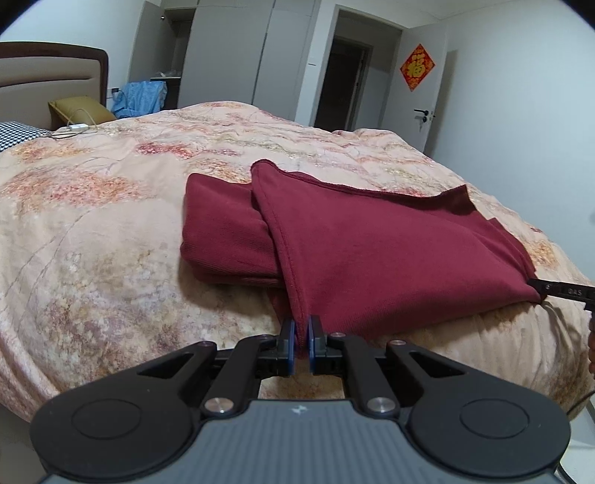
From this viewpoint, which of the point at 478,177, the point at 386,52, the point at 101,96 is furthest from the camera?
the point at 386,52

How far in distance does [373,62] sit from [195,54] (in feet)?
8.878

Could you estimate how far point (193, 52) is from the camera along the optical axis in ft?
7.083

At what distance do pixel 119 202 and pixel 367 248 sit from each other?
25.8 cm

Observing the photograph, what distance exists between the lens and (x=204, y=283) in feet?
0.640

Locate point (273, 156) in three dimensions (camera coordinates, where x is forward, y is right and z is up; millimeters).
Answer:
(584, -60, 226)

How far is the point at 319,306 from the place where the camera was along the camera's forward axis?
17.0cm

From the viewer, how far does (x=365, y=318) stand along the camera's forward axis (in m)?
0.169

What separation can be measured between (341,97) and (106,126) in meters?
4.293

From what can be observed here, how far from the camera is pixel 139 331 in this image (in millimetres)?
164

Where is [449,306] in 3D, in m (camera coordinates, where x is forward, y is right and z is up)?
(0.201, 0.122, -0.039)

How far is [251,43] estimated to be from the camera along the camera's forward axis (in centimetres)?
220.5

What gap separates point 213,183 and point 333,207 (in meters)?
0.124

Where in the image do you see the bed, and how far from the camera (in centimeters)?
[93,231], 20.1 centimeters

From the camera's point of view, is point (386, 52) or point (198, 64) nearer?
point (198, 64)

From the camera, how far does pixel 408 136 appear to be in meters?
2.409

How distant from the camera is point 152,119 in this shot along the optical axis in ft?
3.118

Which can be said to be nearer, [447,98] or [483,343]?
[483,343]
